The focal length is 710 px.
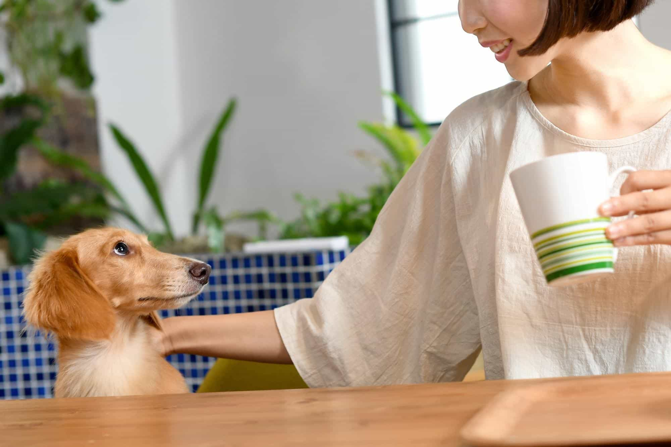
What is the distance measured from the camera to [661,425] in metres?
0.43

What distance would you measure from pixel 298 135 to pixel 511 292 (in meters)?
3.93

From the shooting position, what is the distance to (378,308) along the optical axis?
1.03 metres

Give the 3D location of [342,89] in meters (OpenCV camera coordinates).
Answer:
(0.05, -0.86, 4.55)

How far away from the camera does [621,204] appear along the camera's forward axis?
62 cm

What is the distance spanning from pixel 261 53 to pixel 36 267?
3920 millimetres

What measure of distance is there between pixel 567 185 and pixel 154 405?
1.34 feet

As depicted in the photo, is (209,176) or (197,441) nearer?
(197,441)

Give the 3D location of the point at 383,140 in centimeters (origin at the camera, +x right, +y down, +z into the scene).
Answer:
(26, -46, 386)

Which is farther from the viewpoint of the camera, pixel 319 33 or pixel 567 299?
pixel 319 33

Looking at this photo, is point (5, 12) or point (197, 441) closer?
point (197, 441)

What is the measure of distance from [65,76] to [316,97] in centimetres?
159

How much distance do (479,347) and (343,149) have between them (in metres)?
3.60

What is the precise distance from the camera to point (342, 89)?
14.9 ft

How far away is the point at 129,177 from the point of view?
191 inches

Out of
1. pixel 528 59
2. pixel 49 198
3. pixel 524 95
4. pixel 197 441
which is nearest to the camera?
pixel 197 441

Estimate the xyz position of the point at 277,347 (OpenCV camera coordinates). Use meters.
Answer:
(-0.08, 0.18, 1.00)

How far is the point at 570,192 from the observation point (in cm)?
59

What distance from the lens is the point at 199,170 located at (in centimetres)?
505

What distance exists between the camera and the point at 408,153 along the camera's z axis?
3918 mm

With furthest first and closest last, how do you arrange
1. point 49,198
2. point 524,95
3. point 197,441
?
point 49,198 → point 524,95 → point 197,441

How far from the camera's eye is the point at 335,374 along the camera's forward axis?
1.02 meters

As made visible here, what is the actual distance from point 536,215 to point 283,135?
168 inches
